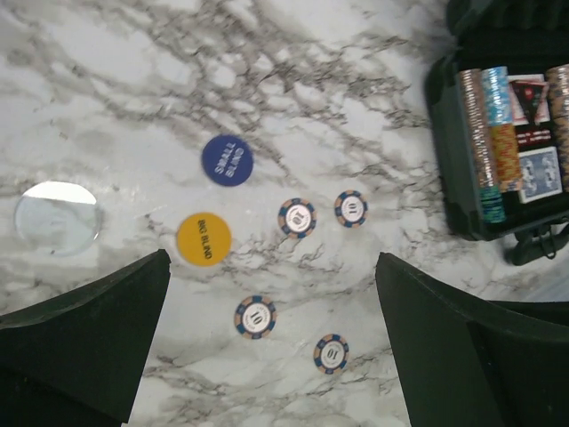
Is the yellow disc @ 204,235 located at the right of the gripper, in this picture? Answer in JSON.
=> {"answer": false}
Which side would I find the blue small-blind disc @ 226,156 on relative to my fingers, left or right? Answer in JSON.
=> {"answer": "left"}
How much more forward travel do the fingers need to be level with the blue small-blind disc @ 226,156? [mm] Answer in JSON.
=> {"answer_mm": 166}
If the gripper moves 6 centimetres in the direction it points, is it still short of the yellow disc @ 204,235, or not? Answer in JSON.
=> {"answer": true}
